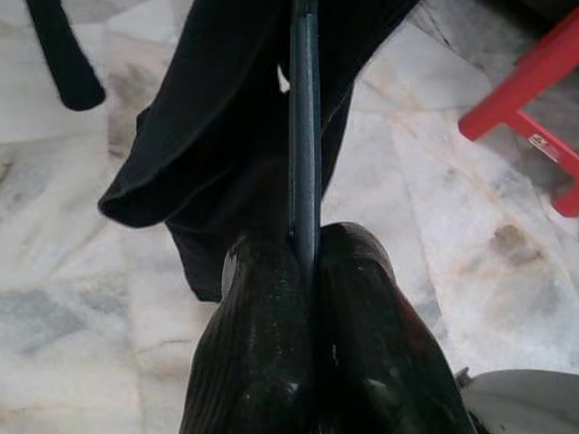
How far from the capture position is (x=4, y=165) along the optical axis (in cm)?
84.9

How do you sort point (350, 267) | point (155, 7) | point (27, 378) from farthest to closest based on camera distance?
1. point (155, 7)
2. point (27, 378)
3. point (350, 267)

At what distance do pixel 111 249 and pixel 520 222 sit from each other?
0.867m

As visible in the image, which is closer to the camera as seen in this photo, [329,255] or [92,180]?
[329,255]

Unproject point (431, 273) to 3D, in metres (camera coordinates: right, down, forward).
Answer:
(0.286, 0.115, 0.899)

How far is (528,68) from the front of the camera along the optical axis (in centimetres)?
91.4

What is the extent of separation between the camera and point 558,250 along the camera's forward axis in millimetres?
973

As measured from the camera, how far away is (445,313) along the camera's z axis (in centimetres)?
86.8

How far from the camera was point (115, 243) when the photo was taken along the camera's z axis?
0.829 metres

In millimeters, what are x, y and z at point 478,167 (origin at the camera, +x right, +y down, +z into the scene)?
(438, -115, 1036)

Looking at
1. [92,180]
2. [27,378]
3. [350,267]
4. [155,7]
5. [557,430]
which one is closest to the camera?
[350,267]

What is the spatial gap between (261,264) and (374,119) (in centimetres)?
101.7

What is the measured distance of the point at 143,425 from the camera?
73.5cm

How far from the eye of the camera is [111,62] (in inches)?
37.92

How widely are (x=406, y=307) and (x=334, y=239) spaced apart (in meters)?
0.020

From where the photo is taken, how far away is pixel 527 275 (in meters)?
0.933

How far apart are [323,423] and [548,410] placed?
362 millimetres

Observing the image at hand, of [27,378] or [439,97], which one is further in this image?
[439,97]

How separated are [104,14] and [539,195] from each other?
1.094m

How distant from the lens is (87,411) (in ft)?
2.375

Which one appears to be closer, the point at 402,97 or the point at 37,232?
the point at 37,232

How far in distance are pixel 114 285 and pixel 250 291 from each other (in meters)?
0.811

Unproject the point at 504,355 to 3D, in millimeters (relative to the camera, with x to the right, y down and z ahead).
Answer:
(409, 264, 850)
